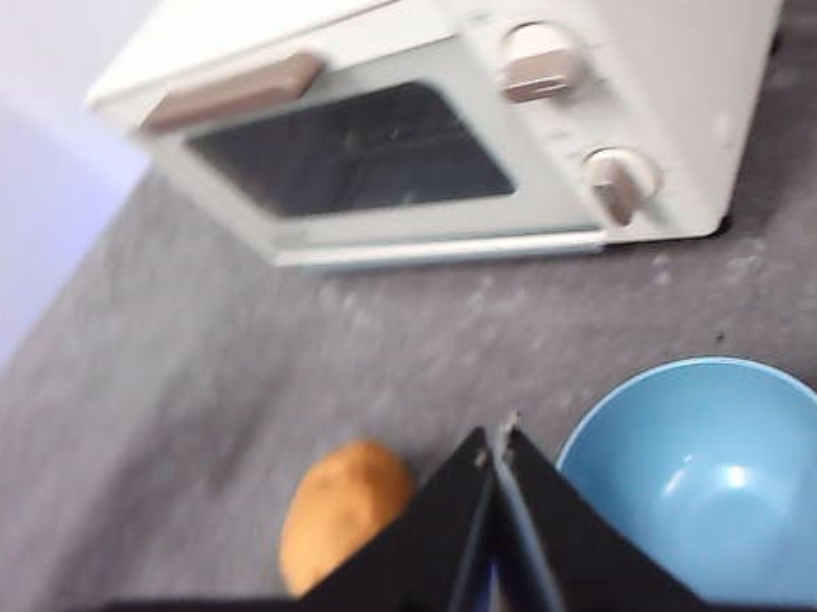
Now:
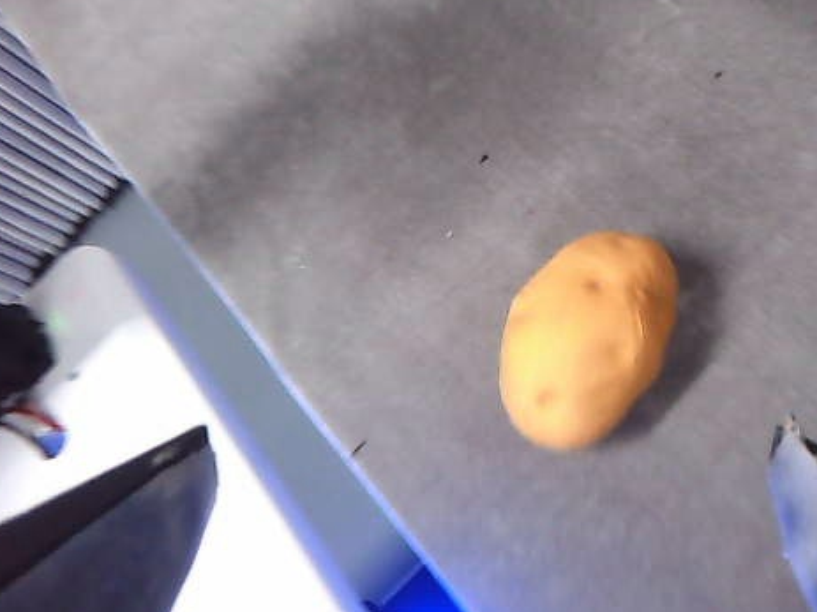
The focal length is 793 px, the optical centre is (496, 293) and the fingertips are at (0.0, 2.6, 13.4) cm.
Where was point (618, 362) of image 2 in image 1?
[357, 522]
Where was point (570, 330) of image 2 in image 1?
[316, 516]
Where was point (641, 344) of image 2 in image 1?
[372, 502]
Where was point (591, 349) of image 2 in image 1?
[334, 520]
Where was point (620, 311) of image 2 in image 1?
[347, 485]
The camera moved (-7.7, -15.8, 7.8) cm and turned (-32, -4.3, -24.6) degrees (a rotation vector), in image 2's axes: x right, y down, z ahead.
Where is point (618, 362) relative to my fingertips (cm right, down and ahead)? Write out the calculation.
Match in image 1: (357, 522)
Lens distortion: small
Without the rotation = (357, 522) rotated by (32, 4.3, 24.6) degrees = (429, 13)
Parallax in y = 13 - 362 = -349 px
Pixels from centre = 13 - 293 = -280 px
Depth = (focal length * move down - pixels from centre * move ahead) / parallax = (793 * (-15.8) - (-280) * 7.8) / (-349) = (-12529.4 - (-2184)) / (-349) = -10345.4 / (-349) = 29.6 cm
Right of the camera = (x - centre x) * depth / focal length = (618 - 496) * 29.6 / 793 = 4.6 cm
Down from the camera = (y - centre y) * depth / focal length = (362 - 293) * 29.6 / 793 = 2.6 cm
From the fingertips = (right, down, depth) - fingertips = (4.6, 2.6, 29.6) - (0.0, 2.6, 13.4) = (4.6, 0.0, 16.2) cm
If I closed now, would that point be between the fingertips? no
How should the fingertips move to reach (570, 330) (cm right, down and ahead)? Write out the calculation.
Match in image 1: (316, 516)
Lens distortion: small
Without the rotation = (316, 516) rotated by (32, 4.3, 24.6) degrees = (393, -10)
Parallax in y = -10 - 330 = -340 px
Pixels from centre = -10 - 293 = -303 px
Depth = (focal length * move down - pixels from centre * move ahead) / parallax = (793 * (-15.8) - (-303) * 7.8) / (-340) = (-12529.4 - (-2363.4)) / (-340) = -10166 / (-340) = 29.9 cm
Right of the camera = (x - centre x) * depth / focal length = (570 - 496) * 29.9 / 793 = 2.8 cm
Down from the camera = (y - centre y) * depth / focal length = (330 - 293) * 29.9 / 793 = 1.4 cm
From the fingertips = (right, down, depth) - fingertips = (2.8, 1.4, 29.9) - (0.0, 2.6, 13.4) = (2.8, -1.2, 16.5) cm
If I closed now, would that point be between the fingertips? no
